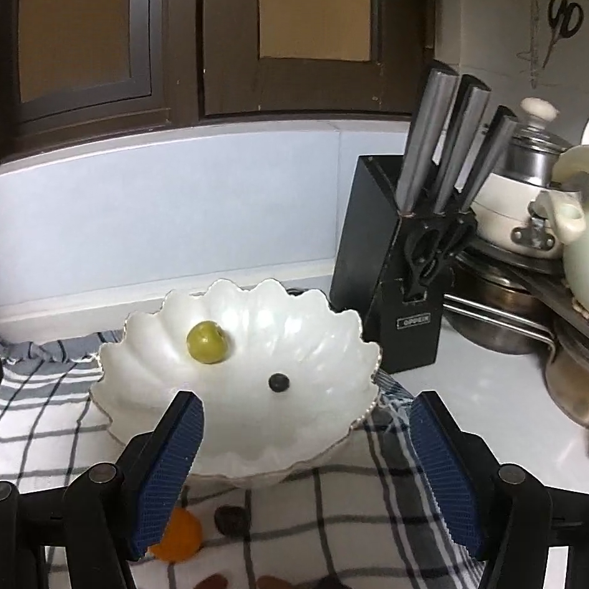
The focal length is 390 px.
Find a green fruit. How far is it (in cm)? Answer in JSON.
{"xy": [207, 342], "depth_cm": 41.8}
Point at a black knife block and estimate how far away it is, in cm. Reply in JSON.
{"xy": [388, 263], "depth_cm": 36.2}
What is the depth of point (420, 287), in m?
0.389
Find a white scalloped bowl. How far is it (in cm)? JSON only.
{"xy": [301, 313], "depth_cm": 45.9}
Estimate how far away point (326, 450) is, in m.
0.267
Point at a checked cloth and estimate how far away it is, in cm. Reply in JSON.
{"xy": [351, 525], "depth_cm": 27.3}
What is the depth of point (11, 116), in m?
0.429
